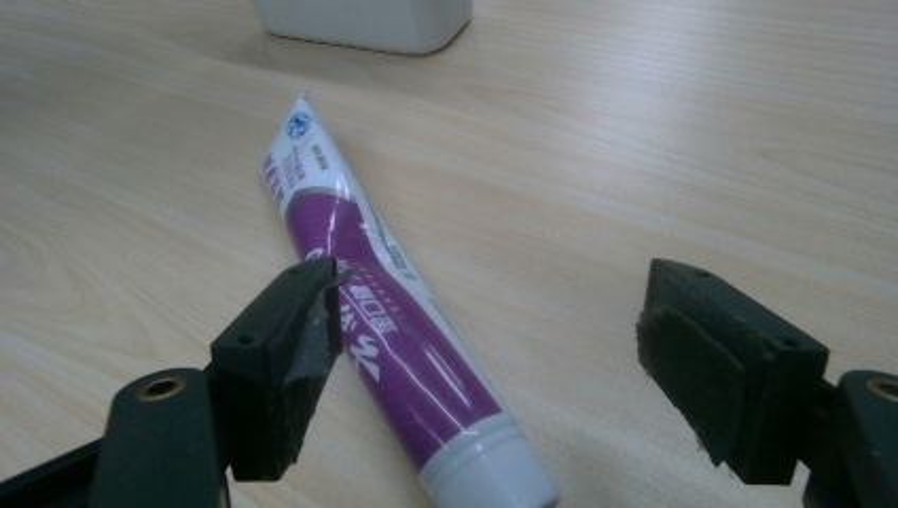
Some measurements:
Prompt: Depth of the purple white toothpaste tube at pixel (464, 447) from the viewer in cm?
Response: 11.1

